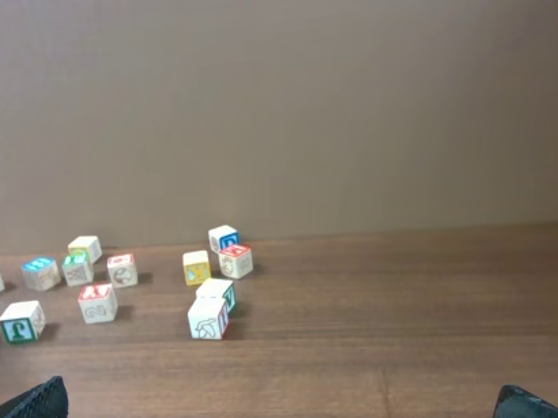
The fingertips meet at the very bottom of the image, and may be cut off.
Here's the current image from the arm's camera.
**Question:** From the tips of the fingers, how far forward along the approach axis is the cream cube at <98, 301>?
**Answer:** That'd be 32.3 centimetres.

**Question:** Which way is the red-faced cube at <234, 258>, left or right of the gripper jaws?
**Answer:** Hmm, left.

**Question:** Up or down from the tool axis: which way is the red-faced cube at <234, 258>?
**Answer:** It's down in the gripper's frame.

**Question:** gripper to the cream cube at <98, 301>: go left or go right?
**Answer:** The cream cube at <98, 301>? left.

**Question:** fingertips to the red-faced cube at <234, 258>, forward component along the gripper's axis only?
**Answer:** It's 40.1 centimetres.

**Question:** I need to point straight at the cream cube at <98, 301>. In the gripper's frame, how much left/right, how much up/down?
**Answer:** You'd move 19.3 centimetres left and 17.6 centimetres down.

